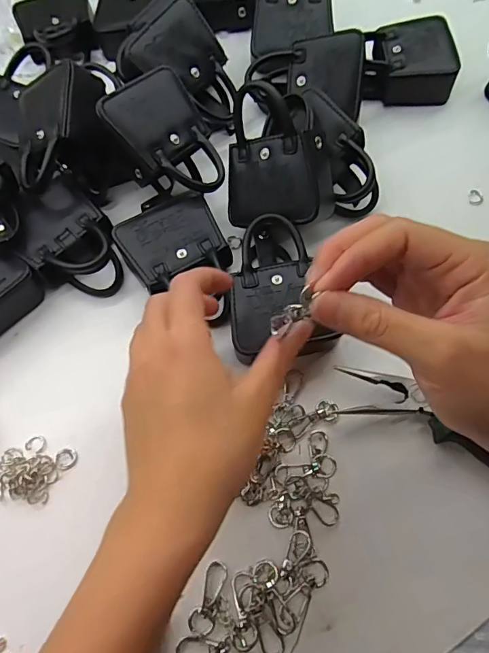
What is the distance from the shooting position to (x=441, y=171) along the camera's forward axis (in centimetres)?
40.5

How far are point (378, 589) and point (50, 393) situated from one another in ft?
0.833

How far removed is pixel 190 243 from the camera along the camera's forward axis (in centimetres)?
33.6

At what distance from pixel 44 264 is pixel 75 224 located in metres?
0.039

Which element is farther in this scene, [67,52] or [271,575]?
[67,52]

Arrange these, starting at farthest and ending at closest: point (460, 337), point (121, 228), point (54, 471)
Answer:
point (121, 228) → point (54, 471) → point (460, 337)

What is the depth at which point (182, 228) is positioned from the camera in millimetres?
340

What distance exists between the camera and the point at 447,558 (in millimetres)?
275

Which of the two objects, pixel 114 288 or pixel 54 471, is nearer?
pixel 54 471

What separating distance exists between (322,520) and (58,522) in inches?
6.80

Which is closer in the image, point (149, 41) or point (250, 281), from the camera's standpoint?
point (250, 281)

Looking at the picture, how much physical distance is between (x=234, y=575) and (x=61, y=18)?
51.3 centimetres

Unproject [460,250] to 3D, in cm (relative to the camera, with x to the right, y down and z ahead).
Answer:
(9.0, -3.1, 18.9)

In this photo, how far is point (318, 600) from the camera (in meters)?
0.272

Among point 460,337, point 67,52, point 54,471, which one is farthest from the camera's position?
point 67,52

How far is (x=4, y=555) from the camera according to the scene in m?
0.291

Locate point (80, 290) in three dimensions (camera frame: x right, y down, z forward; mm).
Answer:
(-131, -28, 363)

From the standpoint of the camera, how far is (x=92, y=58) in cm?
47.1

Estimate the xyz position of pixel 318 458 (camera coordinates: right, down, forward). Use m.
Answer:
(0.049, 0.087, 0.300)

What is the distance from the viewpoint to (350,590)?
0.274 meters

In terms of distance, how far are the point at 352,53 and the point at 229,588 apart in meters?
0.403

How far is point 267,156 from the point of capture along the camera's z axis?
0.326 metres

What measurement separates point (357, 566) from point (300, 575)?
0.117 ft
